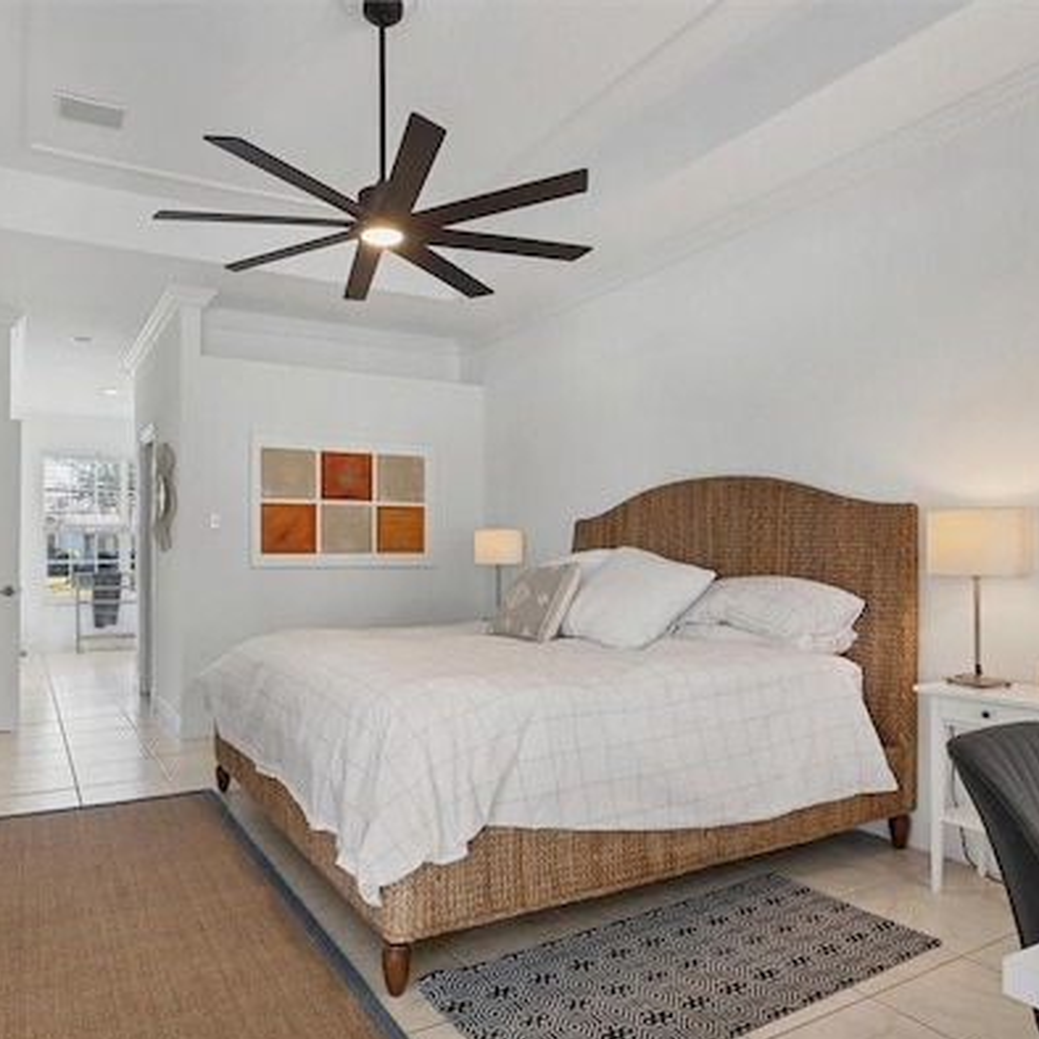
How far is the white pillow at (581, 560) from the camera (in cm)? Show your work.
Edge pixels: (540, 564), (611, 554)
Actual size ~ 36.0 cm
Size in the image = sqrt((611 - 540)**2 + (564 - 554)**2) = 72 px
Focal length ~ 830 px
Distance = focal length * actual size / size in the image = 830 * 36.0 / 72 = 415.0 cm
